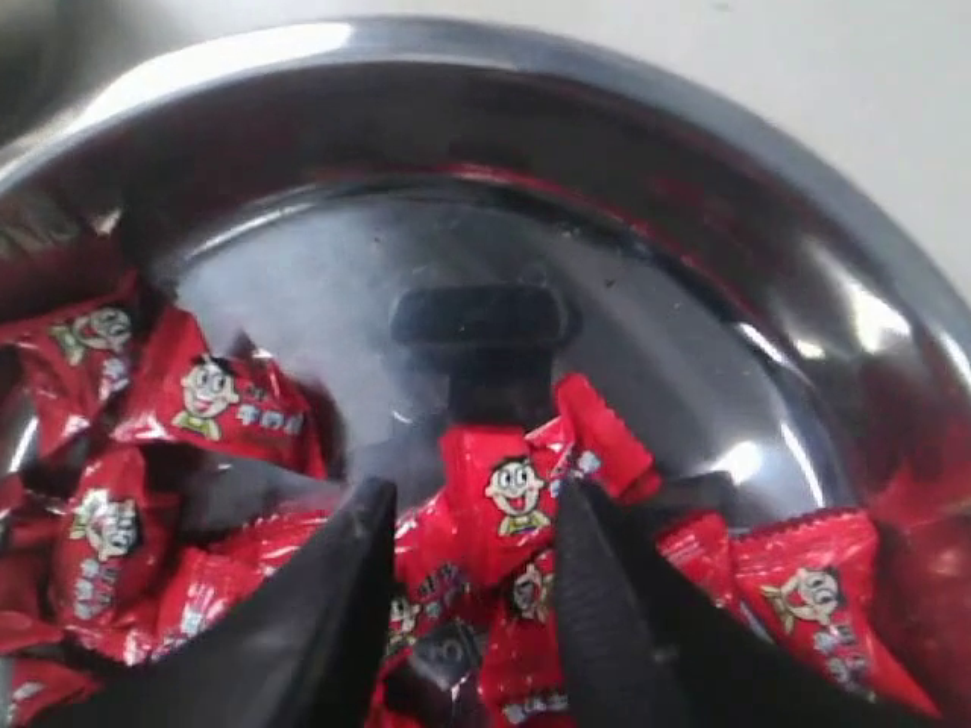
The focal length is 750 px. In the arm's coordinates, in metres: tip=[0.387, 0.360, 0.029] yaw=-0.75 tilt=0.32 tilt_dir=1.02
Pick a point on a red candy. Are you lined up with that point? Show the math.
Red candy: pixel (510, 486)
Where the gripper would land: (486, 488)
Error right in the image ≈ 0.005 m
Error up in the image ≈ 0.001 m
Image right, in the arm's axes = (cos(yaw), sin(yaw)) = (cos(-0.75), sin(-0.75)) = (0.732, -0.682)
Image up, in the arm's axes = (-sin(yaw), cos(yaw)) = (0.682, 0.732)
Move = error right × image right + error up × image up = 0.005 × (0.732, -0.682) + 0.001 × (0.682, 0.732) = (0.004, -0.003) m
New position = tip + move = (0.387, 0.360) + (0.004, -0.003) = (0.391, 0.357) m
Distance to move = √(0.004² + (-0.003)²) = 0.005 m
Lined up (within 0.02 m)? 0.005 < 0.02, so yes
